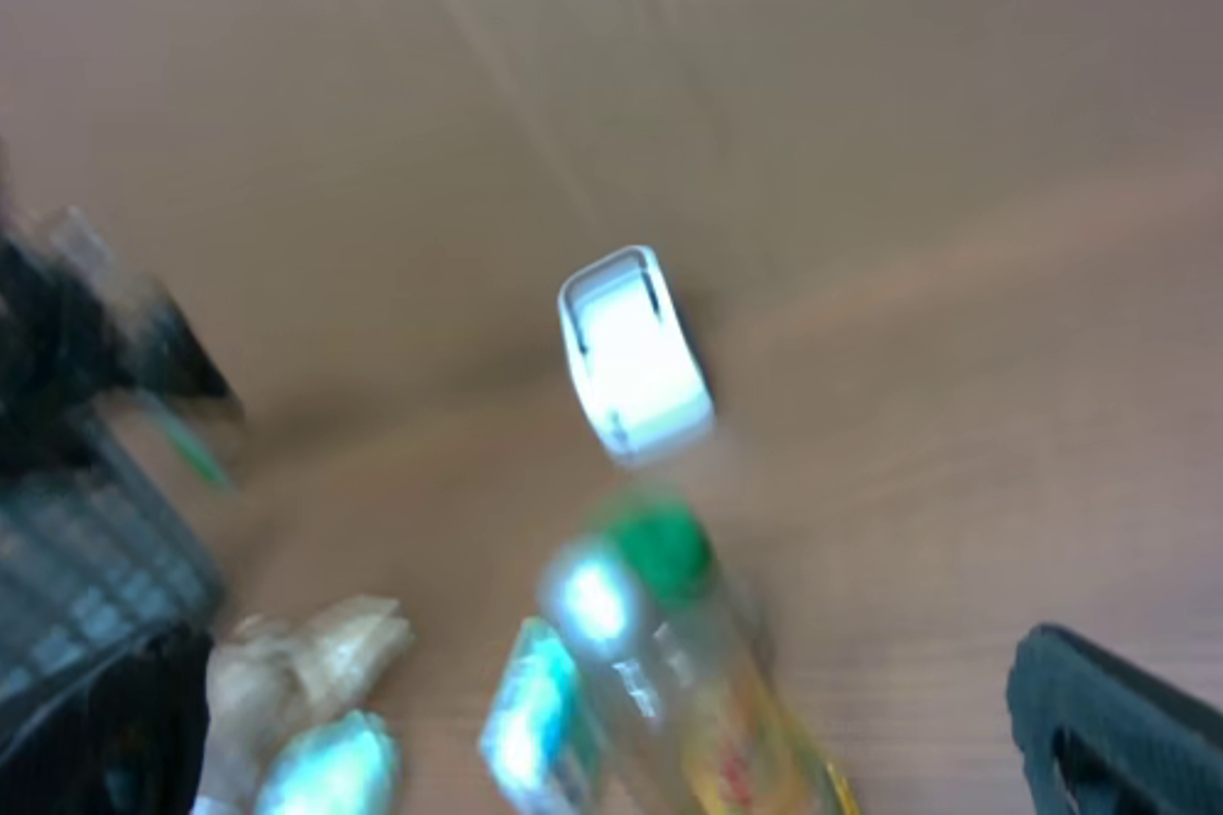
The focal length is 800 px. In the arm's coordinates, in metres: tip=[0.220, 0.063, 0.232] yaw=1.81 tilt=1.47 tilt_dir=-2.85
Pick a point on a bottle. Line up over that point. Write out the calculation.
Bottle: pixel (713, 749)
Going straight down, the gripper lands: below the image
Error right in the image: about -0.049 m
Error up in the image: about 0.085 m
Image right, in the arm's axes = (cos(yaw), sin(yaw)) = (cos(1.81), sin(1.81)) = (-0.237, 0.972)
Image up, in the arm's axes = (-sin(yaw), cos(yaw)) = (-0.972, -0.237)
Move = error right * image right + error up * image up = -0.049 * (-0.237, 0.972) + 0.085 * (-0.972, -0.237) = (-0.071, -0.068) m
Target = tip + move = (0.220, 0.063) + (-0.071, -0.068) = (0.149, -0.005) m
Length of the move = sqrt((-0.071)^2 + (-0.068)^2) = 0.098 m
Already lined up (within 0.02 m)? 0.098 >= 0.02, so no
